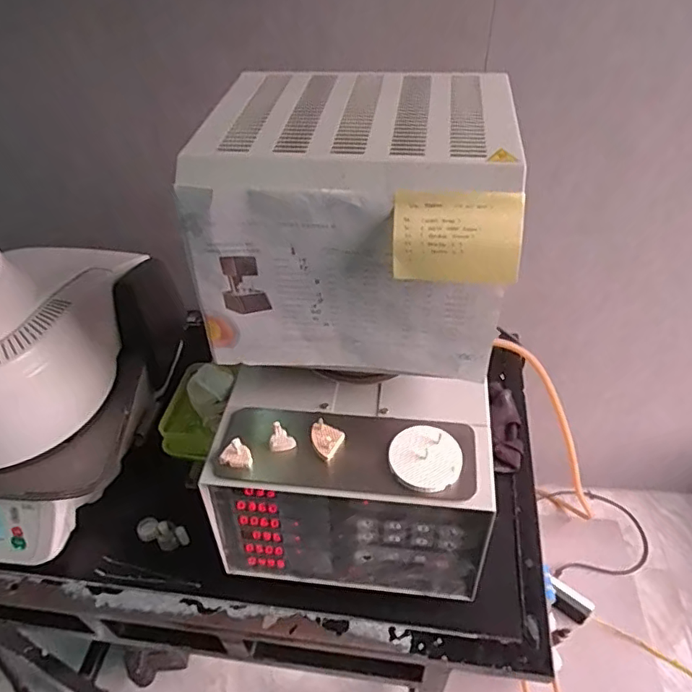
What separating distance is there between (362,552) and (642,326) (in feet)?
2.709

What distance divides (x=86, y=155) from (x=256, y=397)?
0.422 metres

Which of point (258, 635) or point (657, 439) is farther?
point (657, 439)

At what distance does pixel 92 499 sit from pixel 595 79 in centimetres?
98.6

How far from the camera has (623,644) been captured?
131.6cm

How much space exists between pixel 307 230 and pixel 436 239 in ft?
0.367

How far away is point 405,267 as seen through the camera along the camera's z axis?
0.461 m

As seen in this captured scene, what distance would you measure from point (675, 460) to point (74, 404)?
1.475 meters

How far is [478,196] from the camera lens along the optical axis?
429mm

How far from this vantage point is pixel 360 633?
26.97 inches

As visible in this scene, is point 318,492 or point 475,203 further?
point 318,492

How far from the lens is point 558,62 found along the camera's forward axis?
80.8 cm

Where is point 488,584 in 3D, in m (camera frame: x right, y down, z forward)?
(0.217, 0.364, 0.830)

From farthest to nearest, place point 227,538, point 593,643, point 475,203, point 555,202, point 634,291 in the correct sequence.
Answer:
point 593,643
point 634,291
point 555,202
point 227,538
point 475,203

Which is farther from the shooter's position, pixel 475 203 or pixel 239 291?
pixel 239 291

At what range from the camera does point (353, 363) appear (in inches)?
22.96

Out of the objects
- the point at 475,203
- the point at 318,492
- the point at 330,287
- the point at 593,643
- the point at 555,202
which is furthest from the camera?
the point at 593,643

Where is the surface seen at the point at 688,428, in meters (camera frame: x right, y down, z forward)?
(0.856, 0.207, 1.364)

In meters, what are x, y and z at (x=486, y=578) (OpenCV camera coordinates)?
(0.214, 0.355, 0.831)

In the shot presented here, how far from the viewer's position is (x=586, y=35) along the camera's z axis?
0.783 meters

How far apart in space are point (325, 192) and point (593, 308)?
33.44 inches

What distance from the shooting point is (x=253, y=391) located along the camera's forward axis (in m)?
0.702

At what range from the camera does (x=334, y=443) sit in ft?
1.979
